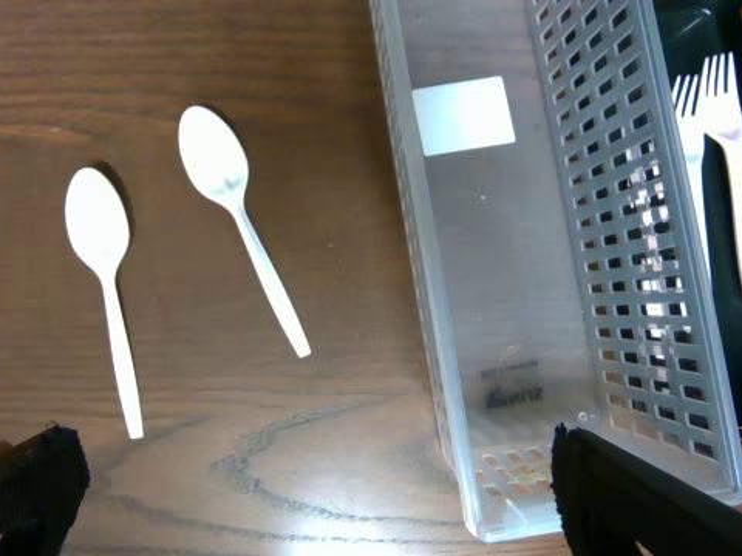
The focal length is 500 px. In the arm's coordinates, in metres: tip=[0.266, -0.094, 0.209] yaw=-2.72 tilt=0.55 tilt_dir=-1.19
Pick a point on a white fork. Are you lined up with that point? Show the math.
White fork: pixel (719, 110)
Where the gripper would land: (303, 364)
Error right in the picture ~ 0.261 m
Error up in the picture ~ 0.161 m
Picture right, in the arm's axes = (cos(yaw), sin(yaw)) = (cos(-2.72), sin(-2.72)) = (-0.912, -0.409)
Picture up, in the arm's axes = (-sin(yaw), cos(yaw)) = (0.409, -0.912)
Move = error right * picture right + error up * picture up = 0.261 * (-0.912, -0.409) + 0.161 * (0.409, -0.912) = (-0.172, -0.254) m
Target = tip + move = (0.266, -0.094) + (-0.172, -0.254) = (0.094, -0.348) m
Distance to move = sqrt((-0.172)**2 + (-0.254)**2) = 0.307 m
Lined up (within 0.02 m)? 0.307 >= 0.02, so no
